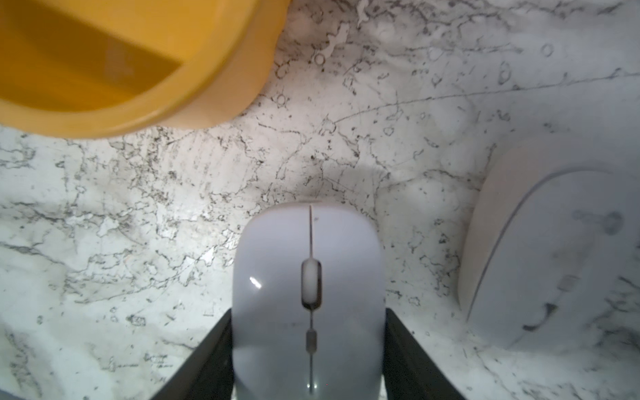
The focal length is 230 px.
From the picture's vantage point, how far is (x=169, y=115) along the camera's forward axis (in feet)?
0.182

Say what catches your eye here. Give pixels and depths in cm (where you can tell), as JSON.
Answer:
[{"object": "yellow box", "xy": [213, 101]}, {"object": "white mouse", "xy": [332, 264]}, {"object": "marble table", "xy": [152, 215], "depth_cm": 12.2}]

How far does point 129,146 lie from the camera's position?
0.119 meters

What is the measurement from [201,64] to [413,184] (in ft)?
0.345

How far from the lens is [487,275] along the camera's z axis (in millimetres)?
105

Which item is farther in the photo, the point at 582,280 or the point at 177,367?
the point at 177,367

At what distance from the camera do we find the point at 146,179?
0.120 meters

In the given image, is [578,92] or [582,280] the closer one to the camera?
[582,280]

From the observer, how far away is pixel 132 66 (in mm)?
114

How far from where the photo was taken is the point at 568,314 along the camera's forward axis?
0.104 metres

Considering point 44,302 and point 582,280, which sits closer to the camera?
point 582,280

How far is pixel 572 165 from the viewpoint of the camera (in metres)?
0.092

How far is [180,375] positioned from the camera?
0.203ft

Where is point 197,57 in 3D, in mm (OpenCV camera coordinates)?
(-30, -32, 53)

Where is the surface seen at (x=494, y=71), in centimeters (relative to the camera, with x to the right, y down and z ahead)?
(8.7, -6.0, 11.7)

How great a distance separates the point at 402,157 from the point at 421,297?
0.235 feet

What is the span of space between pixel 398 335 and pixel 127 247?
0.141 meters
